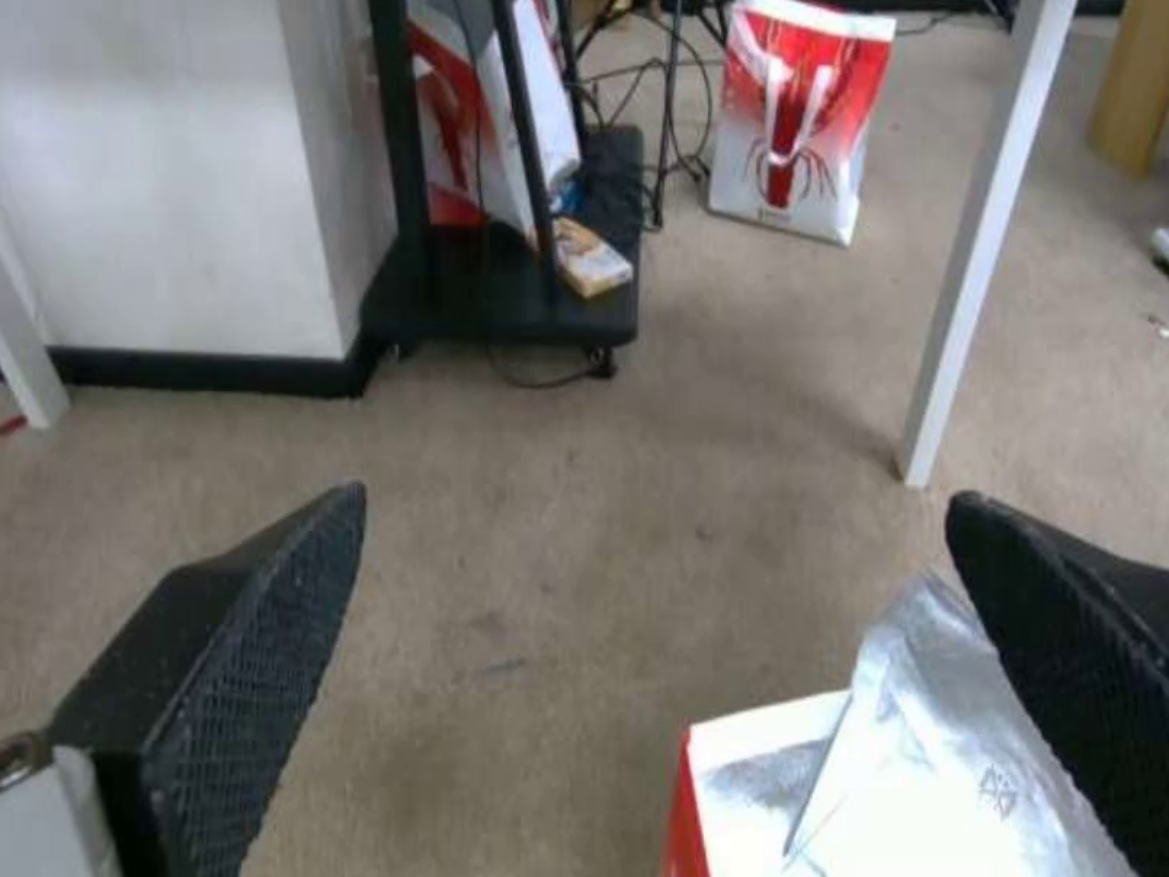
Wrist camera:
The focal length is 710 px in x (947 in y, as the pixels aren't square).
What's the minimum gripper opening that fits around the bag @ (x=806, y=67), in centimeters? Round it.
The true width of the bag @ (x=806, y=67) is 26 centimeters.
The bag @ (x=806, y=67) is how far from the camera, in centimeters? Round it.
From the viewpoint of this photo, the bag @ (x=806, y=67) is 125 centimeters away.
